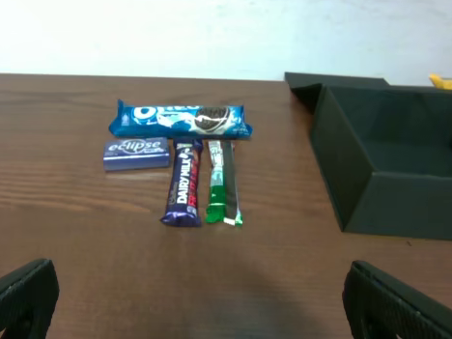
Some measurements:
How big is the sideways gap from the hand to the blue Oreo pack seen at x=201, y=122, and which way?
0.3cm to the right
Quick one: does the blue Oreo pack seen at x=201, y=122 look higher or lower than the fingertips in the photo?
higher
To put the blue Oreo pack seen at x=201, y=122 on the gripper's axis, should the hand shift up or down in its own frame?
down
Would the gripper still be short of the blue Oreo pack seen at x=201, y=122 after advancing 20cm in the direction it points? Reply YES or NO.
YES
